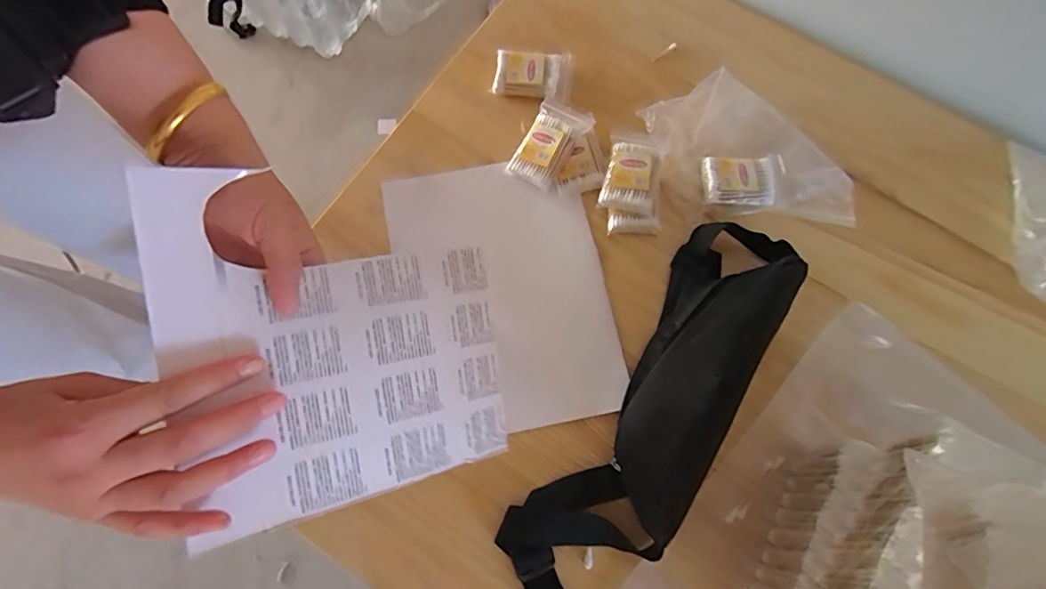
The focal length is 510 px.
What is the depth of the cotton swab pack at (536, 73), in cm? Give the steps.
Endpoints: (494, 75), (571, 80)
Real span ≈ 9.1 cm
Apparent span = √((571 − 494)² + (80 − 75)²) = 77 px
Distance from the camera = focal length × real span ÷ apparent span = 510 × 9.1 ÷ 77 = 60.3 cm
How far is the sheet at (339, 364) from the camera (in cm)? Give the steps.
Endpoints: (193, 168), (193, 557)
Real span ≈ 25.7 cm
Apparent span = 557 − 168 = 389 px
Distance from the camera = focal length × real span ÷ apparent span = 510 × 25.7 ÷ 389 = 33.7 cm
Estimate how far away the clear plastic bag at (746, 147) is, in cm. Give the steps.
Endpoints: (688, 93), (850, 227)
Real span ≈ 23.3 cm
Apparent span = √((850 − 688)² + (227 − 93)²) = 210 px
Distance from the camera = focal length × real span ÷ apparent span = 510 × 23.3 ÷ 210 = 56.6 cm
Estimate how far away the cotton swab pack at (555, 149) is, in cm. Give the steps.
Endpoints: (572, 107), (530, 183)
Real span ≈ 9.7 cm
Apparent span = √((572 − 530)² + (183 − 107)²) = 87 px
Distance from the camera = focal length × real span ÷ apparent span = 510 × 9.7 ÷ 87 = 56.9 cm
